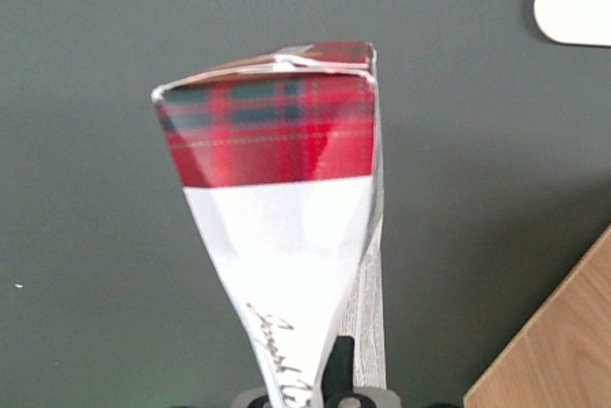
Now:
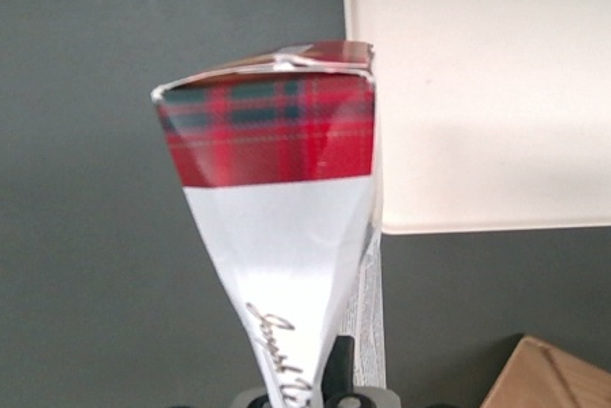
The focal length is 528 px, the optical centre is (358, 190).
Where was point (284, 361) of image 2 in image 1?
moved
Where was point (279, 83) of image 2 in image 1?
moved
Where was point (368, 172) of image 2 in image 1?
moved
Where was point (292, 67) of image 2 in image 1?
moved
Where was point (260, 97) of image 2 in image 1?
moved
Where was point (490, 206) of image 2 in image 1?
out of view
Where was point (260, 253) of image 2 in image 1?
moved
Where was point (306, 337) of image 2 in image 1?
moved
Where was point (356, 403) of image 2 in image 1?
on the gripper
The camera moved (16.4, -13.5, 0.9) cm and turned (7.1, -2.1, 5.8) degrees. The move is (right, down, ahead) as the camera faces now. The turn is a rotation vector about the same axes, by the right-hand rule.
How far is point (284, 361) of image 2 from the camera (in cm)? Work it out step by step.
Match in image 1: it moved, so can't triangulate
Depth by eye ≈ 11.1 cm
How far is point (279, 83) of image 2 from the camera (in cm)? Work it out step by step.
Match in image 1: it moved, so can't triangulate
Depth by eye ≈ 10.4 cm
